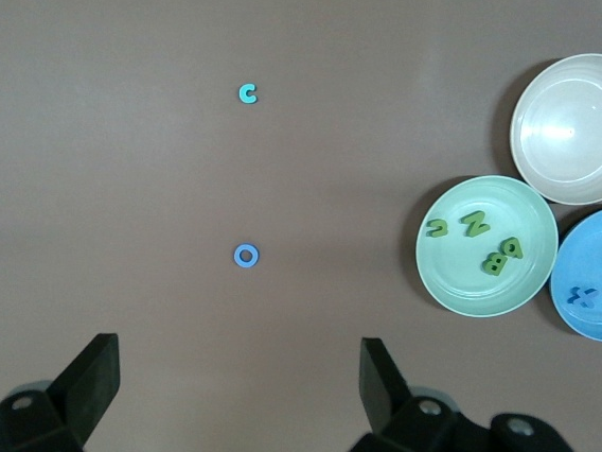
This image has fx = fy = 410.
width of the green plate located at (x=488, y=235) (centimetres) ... 20
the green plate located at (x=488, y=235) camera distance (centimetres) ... 57
